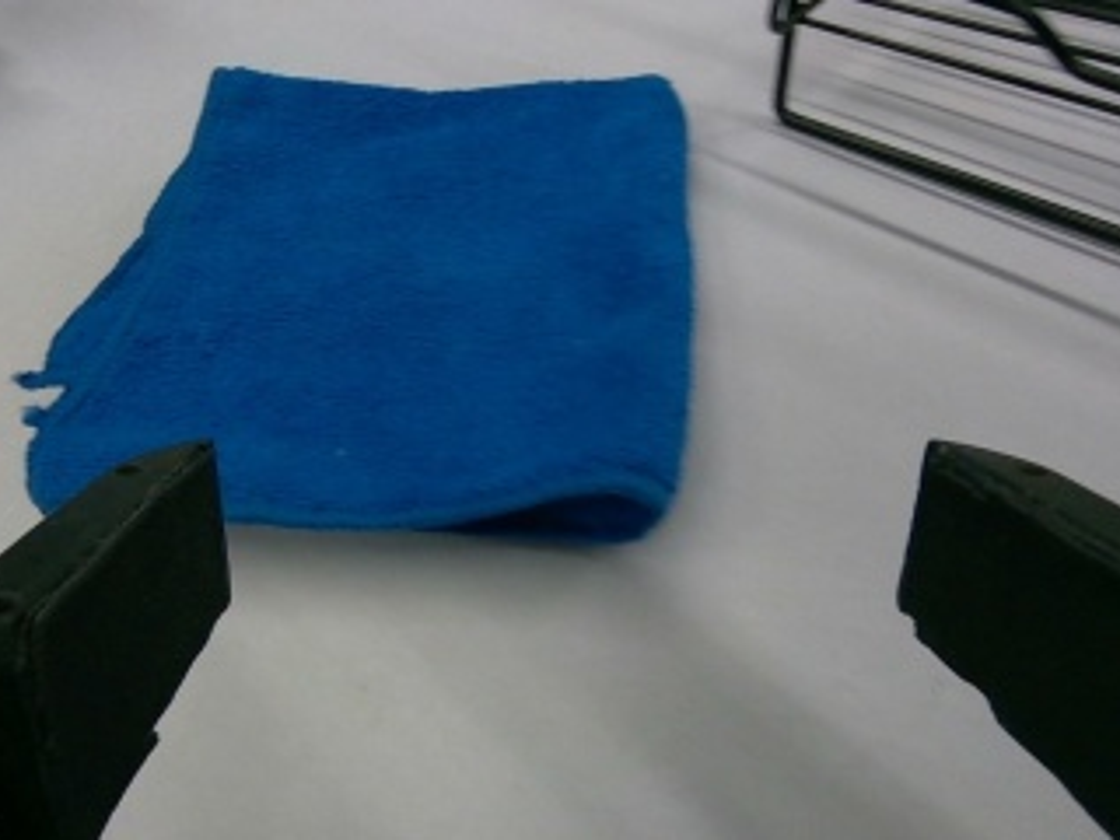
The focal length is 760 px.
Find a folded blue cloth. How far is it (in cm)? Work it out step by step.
Position in the image: (400, 299)
Edges: (90, 300), (692, 311)
Size in the image = sqrt((692 - 90)^2 + (311 - 300)^2) = 602 px
Real size: about 16.2 cm
Distance from the camera = focal length * real size / size in the image = 760 * 16.2 / 602 = 20.5 cm
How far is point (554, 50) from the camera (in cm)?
28.2
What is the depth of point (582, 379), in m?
0.171
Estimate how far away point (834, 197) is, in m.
0.215
